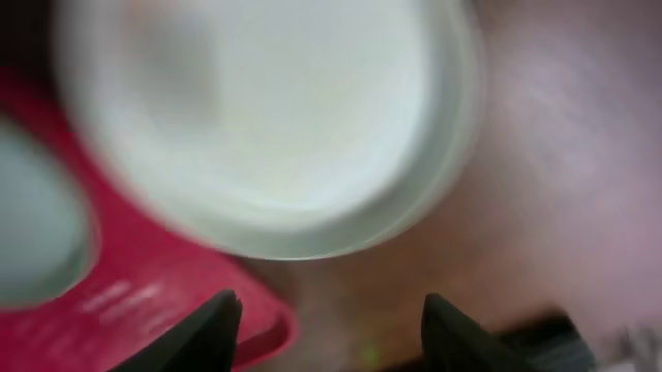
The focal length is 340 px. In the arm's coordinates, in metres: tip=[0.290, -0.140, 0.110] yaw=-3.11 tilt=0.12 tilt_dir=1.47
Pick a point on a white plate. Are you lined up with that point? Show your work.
White plate: pixel (281, 138)
Where the gripper would land: (332, 139)
Error right in the picture ≈ -0.029 m
Error up in the picture ≈ 0.001 m
Picture right, in the arm's axes = (cos(yaw), sin(yaw)) = (cos(-3.11), sin(-3.11)) = (-1.000, -0.032)
Picture up, in the arm's axes = (-sin(yaw), cos(yaw)) = (0.032, -1.000)
Move = error right × picture right + error up × picture up = -0.029 × (-1.000, -0.032) + 0.001 × (0.032, -1.000) = (0.029, 0.000) m
Target = tip + move = (0.290, -0.140) + (0.029, 0.000) = (0.319, -0.140) m
Length of the move = √(0.029² + 0.000²) = 0.029 m
Lined up (within 0.02 m)? 0.029 ≥ 0.02, so no
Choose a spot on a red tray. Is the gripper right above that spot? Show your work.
Red tray: pixel (157, 275)
Where the gripper would land: (332, 139)
Error right in the picture ≈ -0.135 m
Error up in the picture ≈ -0.116 m
Picture right, in the arm's axes = (cos(yaw), sin(yaw)) = (cos(-3.11), sin(-3.11)) = (-1.000, -0.032)
Picture up, in the arm's axes = (-sin(yaw), cos(yaw)) = (0.032, -1.000)
Move = error right × picture right + error up × picture up = -0.135 × (-1.000, -0.032) + (-0.116) × (0.032, -1.000) = (0.131, 0.120) m
Target = tip + move = (0.290, -0.140) + (0.131, 0.120) = (0.421, -0.020) m
Length of the move = √(0.131² + 0.120²) = 0.178 m
Lined up (within 0.02 m)? 0.178 ≥ 0.02, so no
